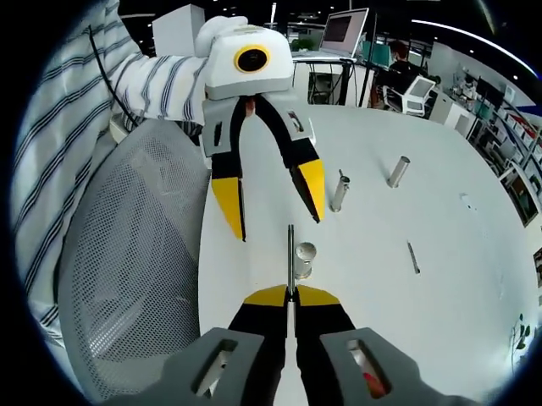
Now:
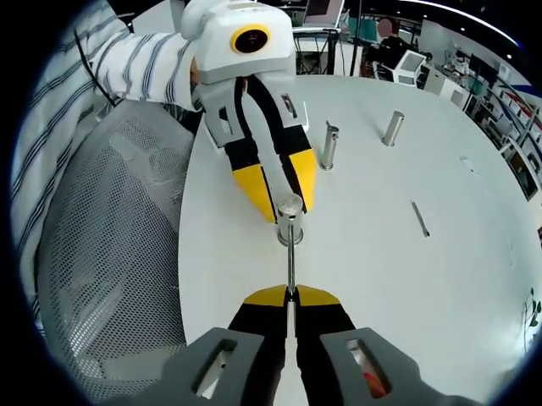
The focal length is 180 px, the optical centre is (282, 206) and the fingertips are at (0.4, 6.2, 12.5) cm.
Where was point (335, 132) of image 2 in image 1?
[347, 183]
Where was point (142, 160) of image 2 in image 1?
[161, 179]
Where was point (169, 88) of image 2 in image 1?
[187, 107]
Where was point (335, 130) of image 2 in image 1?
[347, 181]
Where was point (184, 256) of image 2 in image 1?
[205, 279]
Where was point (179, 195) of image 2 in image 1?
[196, 217]
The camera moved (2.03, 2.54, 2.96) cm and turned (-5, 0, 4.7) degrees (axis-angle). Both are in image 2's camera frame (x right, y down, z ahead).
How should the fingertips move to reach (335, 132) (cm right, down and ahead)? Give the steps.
Same point in image 1: (347, 183)
Lens distortion: too large to triangulate
Estimated depth ≈ 18.1 cm
Right of the camera ≈ 5.9 cm
Down from the camera ≈ -8.3 cm
From the fingertips = (right, down, depth) - fingertips = (5.9, -8.3, 18.1) - (0.4, 6.2, 12.5) = (5.5, -14.5, 5.6) cm
If I closed now, would that point be between the fingertips? no
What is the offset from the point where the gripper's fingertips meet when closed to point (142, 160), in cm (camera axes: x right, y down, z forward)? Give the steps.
Same point in image 1: (161, 179)
Lens distortion: too large to triangulate
Estimated depth ≈ 20.7 cm
Right of the camera ≈ -21.4 cm
Down from the camera ≈ -7.2 cm
From the fingertips = (right, down, depth) - fingertips = (-21.4, -7.2, 20.7) - (0.4, 6.2, 12.5) = (-21.8, -13.4, 8.2) cm
If I closed now, would that point be between the fingertips? no
